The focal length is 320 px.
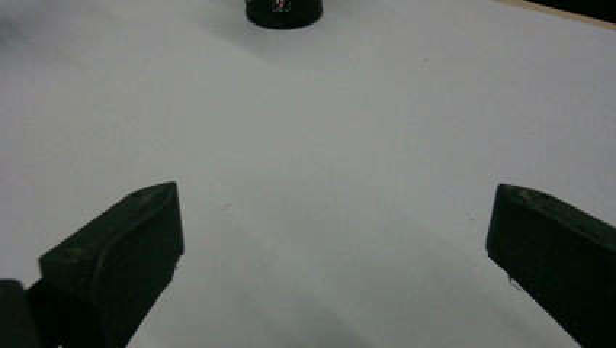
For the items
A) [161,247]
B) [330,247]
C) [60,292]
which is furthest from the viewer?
[330,247]

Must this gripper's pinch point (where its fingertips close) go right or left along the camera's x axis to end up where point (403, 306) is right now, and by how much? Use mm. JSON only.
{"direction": "right", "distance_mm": 36}

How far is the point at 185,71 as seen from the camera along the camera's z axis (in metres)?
0.270

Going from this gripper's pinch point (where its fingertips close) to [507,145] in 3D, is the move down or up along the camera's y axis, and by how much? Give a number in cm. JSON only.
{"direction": "up", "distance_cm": 2.5}

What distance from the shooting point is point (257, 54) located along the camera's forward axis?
28.8 centimetres

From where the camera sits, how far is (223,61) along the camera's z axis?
28.0 centimetres

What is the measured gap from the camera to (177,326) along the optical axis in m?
0.140

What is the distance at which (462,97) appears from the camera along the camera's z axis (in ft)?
0.807

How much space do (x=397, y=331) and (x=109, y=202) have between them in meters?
0.169

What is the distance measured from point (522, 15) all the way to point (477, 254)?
306 millimetres

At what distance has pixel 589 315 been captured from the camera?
6.5 cm

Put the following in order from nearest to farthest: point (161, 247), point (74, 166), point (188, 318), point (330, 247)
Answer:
point (161, 247) → point (188, 318) → point (330, 247) → point (74, 166)

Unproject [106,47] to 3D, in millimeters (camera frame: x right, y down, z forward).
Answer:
(-190, -120, 296)

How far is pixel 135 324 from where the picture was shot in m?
0.066

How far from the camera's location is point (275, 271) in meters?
0.157

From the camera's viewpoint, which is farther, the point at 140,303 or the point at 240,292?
the point at 240,292

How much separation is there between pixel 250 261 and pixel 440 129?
158 millimetres

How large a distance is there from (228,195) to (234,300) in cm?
6.3

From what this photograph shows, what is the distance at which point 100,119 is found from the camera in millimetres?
229

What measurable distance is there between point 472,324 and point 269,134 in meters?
0.160

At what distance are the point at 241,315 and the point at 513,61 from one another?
11.90 inches

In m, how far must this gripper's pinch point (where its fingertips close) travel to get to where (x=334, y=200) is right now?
0.073

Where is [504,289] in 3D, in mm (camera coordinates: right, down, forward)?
(96, 56, 152)

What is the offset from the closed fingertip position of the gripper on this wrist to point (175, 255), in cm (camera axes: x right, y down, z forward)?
(-4.3, 1.5, -3.0)

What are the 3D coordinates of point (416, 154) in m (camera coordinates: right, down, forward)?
(0.072, -0.013, 0.208)

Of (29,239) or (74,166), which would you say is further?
(74,166)

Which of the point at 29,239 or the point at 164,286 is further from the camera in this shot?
the point at 29,239
